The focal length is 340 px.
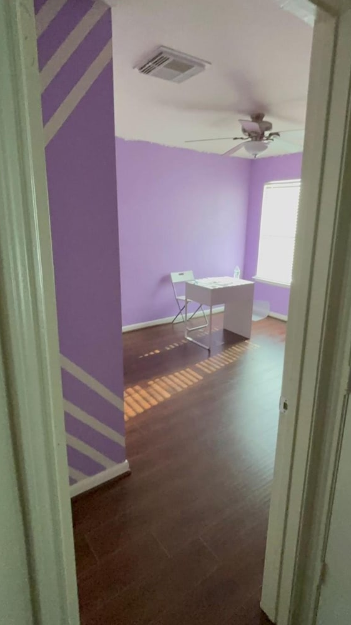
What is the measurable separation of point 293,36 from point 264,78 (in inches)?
21.3

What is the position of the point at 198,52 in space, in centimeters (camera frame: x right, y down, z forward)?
(13, -147, 186)

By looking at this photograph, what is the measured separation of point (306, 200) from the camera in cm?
104

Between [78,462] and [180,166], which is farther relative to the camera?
[180,166]

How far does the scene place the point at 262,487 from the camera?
210cm

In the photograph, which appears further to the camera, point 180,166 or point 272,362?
point 180,166

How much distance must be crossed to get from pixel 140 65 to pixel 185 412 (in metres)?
2.49

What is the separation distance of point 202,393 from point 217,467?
916mm

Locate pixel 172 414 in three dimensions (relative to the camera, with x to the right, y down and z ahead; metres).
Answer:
(-0.02, 0.83, 2.82)

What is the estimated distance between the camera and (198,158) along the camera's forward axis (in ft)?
15.7

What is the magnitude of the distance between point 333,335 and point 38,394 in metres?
0.92

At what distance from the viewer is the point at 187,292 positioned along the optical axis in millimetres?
4287

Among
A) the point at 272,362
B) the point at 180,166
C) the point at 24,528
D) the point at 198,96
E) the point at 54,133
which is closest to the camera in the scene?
the point at 24,528

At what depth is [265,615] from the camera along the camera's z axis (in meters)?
1.46

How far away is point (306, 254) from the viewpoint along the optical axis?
1.06 meters

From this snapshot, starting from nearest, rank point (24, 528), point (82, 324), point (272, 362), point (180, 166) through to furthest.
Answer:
point (24, 528) → point (82, 324) → point (272, 362) → point (180, 166)

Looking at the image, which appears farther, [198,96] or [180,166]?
[180,166]

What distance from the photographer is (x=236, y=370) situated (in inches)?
141

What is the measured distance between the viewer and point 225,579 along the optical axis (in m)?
1.60

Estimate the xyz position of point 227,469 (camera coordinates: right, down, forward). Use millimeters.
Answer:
(334, 1004, 2244)

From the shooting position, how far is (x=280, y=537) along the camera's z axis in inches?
52.2

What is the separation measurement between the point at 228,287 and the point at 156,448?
2173mm

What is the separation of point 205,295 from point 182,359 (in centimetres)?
78
